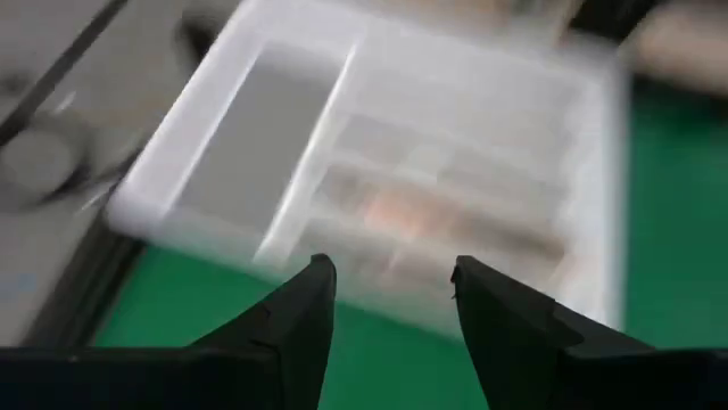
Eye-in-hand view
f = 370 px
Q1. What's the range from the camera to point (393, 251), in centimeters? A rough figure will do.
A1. From the viewpoint of this photo, point (393, 251) is 31 cm away.

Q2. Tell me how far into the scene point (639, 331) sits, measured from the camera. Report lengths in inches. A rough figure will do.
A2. Point (639, 331) is at a depth of 12 in.

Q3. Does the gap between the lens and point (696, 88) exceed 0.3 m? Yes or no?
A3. yes

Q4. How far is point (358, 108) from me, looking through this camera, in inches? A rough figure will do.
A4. The estimated depth of point (358, 108) from the camera is 14 in.

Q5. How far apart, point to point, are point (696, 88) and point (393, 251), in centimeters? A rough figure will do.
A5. distance from point (696, 88) to point (393, 251) is roughly 38 cm

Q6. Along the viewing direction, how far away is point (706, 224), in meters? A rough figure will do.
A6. Point (706, 224) has a depth from the camera of 0.34 m.

